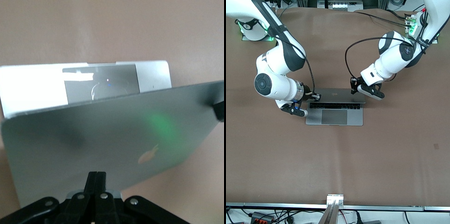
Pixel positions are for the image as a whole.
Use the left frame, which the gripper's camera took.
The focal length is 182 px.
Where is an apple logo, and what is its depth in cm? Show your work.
Position in the image: (149, 154)
Opposite edges: (138, 162), (158, 149)
Apparent size = sqrt((158 - 138)^2 + (162 - 149)^2) = 24 px
Physical size: about 3.7 cm
Distance = focal length * physical size / apparent size = 182 * 3.7 / 24 = 28.1 cm
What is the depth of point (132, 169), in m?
0.27
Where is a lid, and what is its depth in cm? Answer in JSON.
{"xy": [98, 140], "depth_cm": 17.7}
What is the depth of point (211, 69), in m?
0.45
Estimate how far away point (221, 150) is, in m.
0.46
